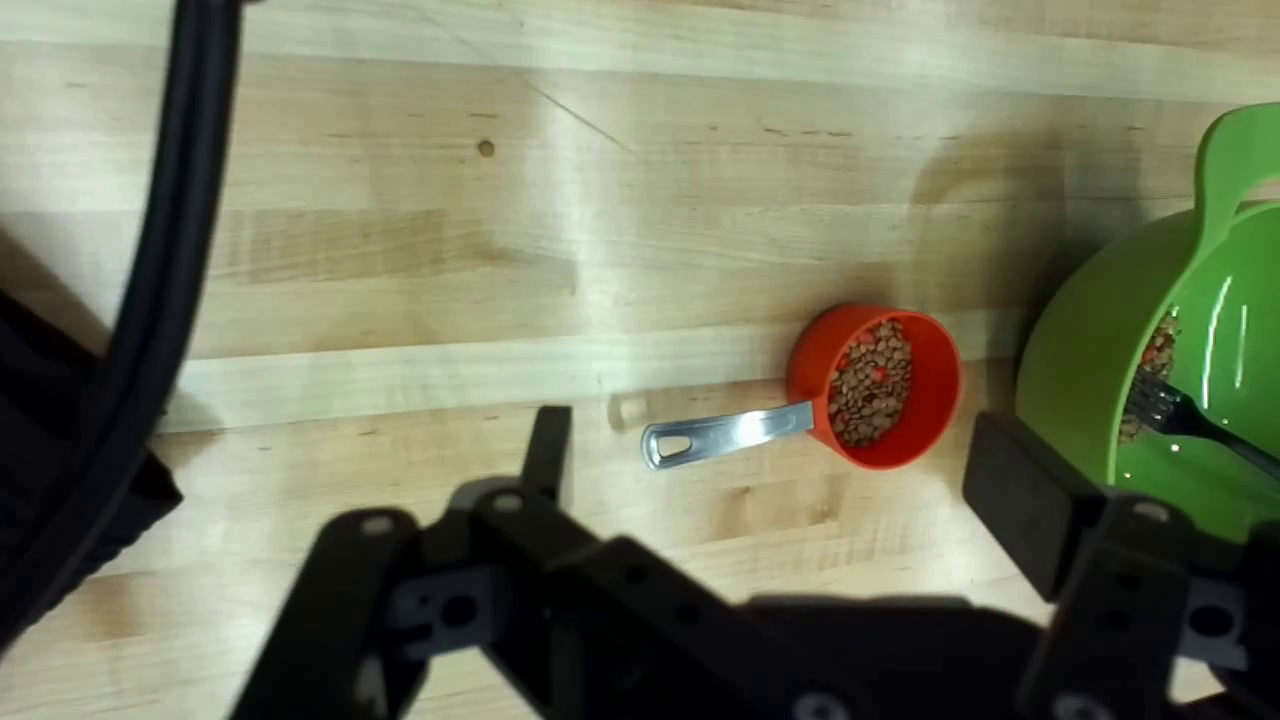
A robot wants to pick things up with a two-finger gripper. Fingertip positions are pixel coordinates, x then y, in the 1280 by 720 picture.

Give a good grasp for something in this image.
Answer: [[819, 467], [842, 283]]

